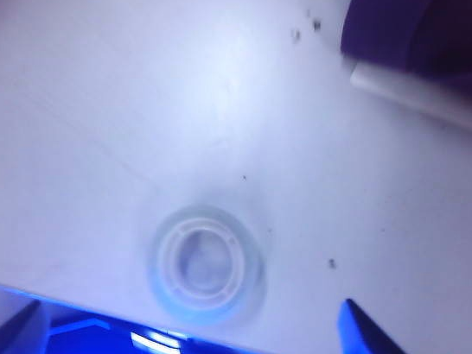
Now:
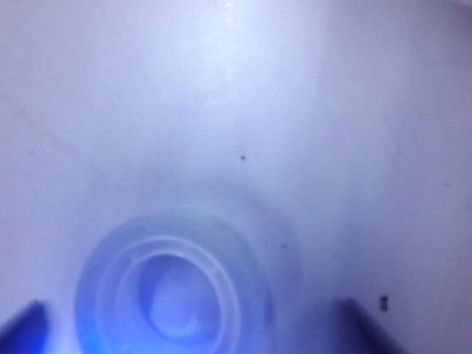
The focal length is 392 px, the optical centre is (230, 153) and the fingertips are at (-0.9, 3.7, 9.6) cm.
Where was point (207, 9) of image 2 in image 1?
[219, 87]
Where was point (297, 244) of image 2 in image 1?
[276, 228]
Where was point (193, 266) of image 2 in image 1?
[216, 236]
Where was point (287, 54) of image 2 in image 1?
[267, 116]
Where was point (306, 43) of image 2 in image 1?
[279, 110]
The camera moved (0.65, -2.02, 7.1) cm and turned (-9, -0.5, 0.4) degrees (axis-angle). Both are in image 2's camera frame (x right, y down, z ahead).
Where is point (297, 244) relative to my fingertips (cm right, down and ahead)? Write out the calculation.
In image 1: (276, 228)
Lens distortion: small
Corrected for the turn = (276, 228) rotated by (9, 0.5, -0.4) degrees = (279, 165)
Shift in y = 165 − 244 = -79 px
Pixels from centre = 165 − 153 = 12 px
Depth = (focal length × move down − pixels from centre × move ahead) ÷ shift = (392 × (-2.02) − 12 × 7.1) ÷ (-79) = (-791.84 − 85.2) ÷ (-79) = -877.04 ÷ (-79) = 11.1 cm
Right of the camera = (x − centre x) × depth ÷ focal length = (297 − 230) × 11.1 ÷ 392 = 1.9 cm
Down from the camera = (y − centre y) × depth ÷ focal length = (244 − 153) × 11.1 ÷ 392 = 2.6 cm
Offset = (right, down, depth) − fingertips = (1.9, 2.6, 11.1) − (-0.9, 3.7, 9.6) = (2.8, -1.1, 1.5) cm
Is that point where the fingertips would close? no
